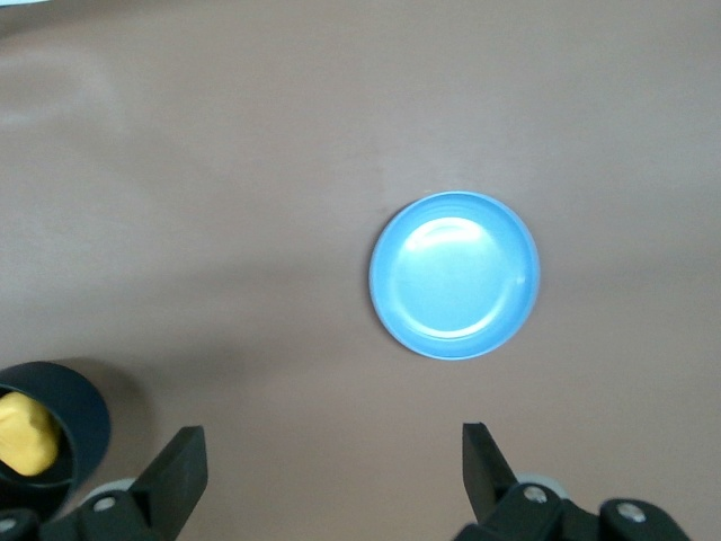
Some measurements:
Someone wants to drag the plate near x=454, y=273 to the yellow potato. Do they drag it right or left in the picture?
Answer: Left
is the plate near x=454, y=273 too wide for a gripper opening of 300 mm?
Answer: No
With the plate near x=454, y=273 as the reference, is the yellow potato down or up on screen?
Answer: Down
